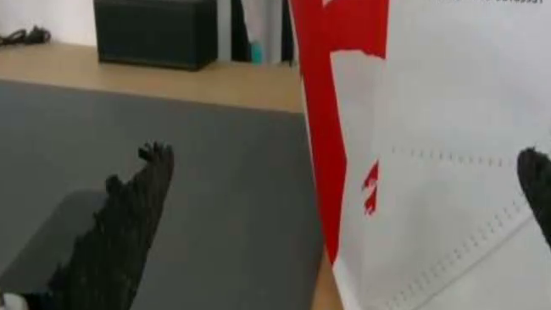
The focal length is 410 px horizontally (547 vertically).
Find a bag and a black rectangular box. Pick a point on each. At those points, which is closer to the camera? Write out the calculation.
Bag: at (494, 6), depth ≈ 19.8 cm
Black rectangular box: at (155, 30), depth ≈ 77.1 cm
Depths: 19.8 < 77.1
Closer to the camera: bag
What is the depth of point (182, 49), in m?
0.775
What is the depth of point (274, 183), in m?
0.426
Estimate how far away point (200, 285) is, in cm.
29.8
